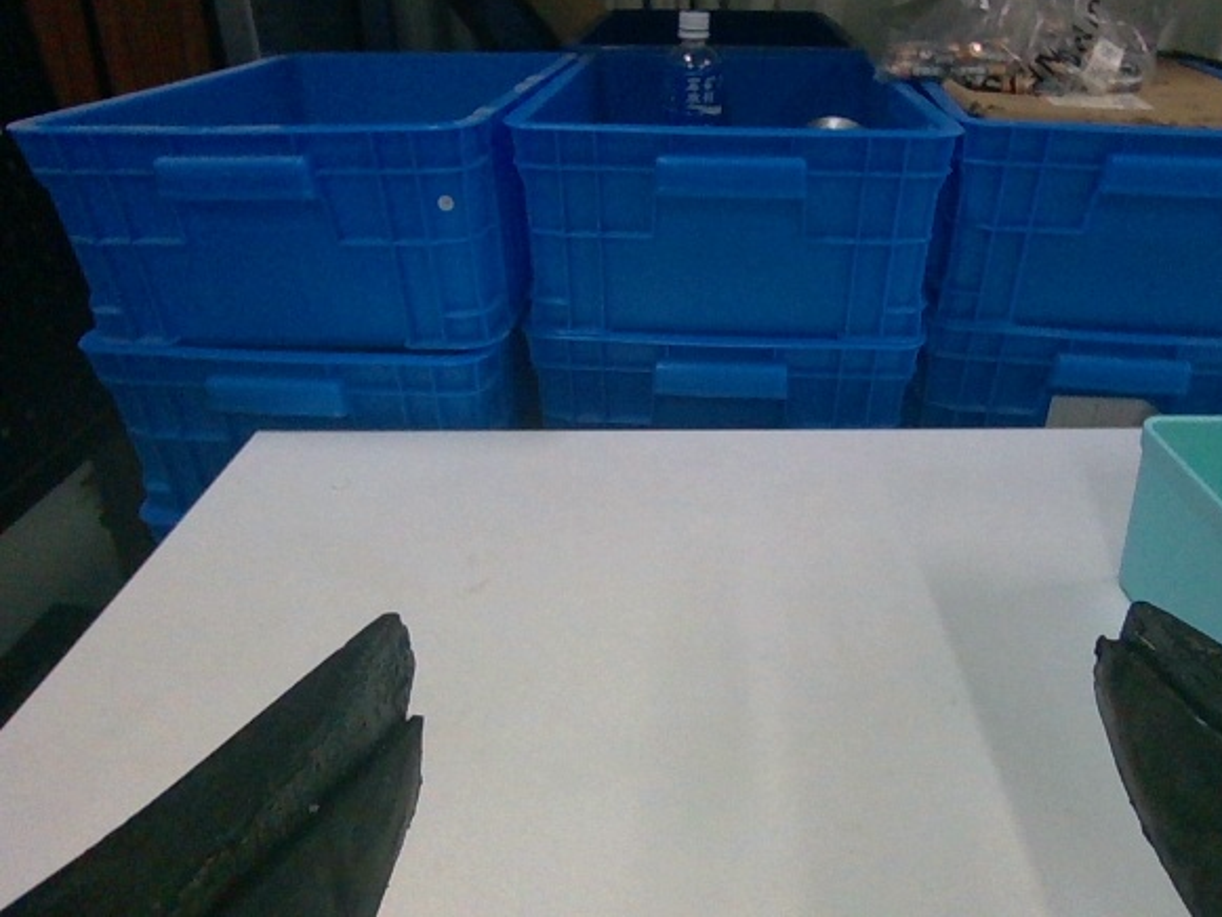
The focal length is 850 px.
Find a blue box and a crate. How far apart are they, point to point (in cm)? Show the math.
Blue box: pixel (665, 381), depth ≈ 66.0 cm
Crate: pixel (301, 200), depth ≈ 55.9 cm
Difference in the image plane ≈ 26.3 cm
Depth difference = 66.0 − 55.9 = 10.1 cm
Straight-line distance = √(difference in the image plane² + depth difference²) = √(26.3² + 10.1²) = 28.2 cm
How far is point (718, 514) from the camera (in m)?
0.547
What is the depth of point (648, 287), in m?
0.638
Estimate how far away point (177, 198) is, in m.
0.560
